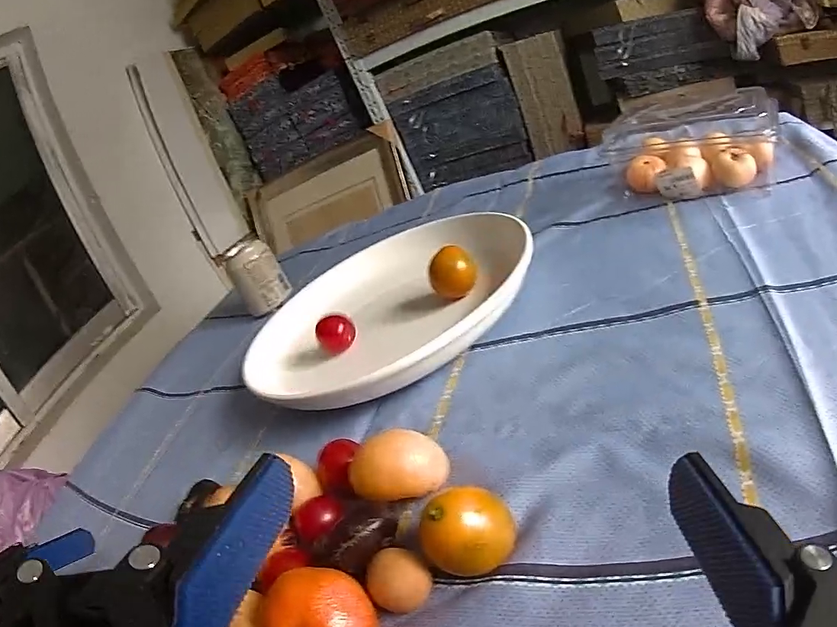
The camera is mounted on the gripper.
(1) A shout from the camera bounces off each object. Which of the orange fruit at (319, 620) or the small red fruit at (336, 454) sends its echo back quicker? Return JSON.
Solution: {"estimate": "the orange fruit"}
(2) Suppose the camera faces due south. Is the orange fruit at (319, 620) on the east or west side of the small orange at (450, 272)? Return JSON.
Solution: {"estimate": "east"}
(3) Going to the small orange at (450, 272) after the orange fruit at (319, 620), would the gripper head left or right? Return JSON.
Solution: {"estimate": "right"}
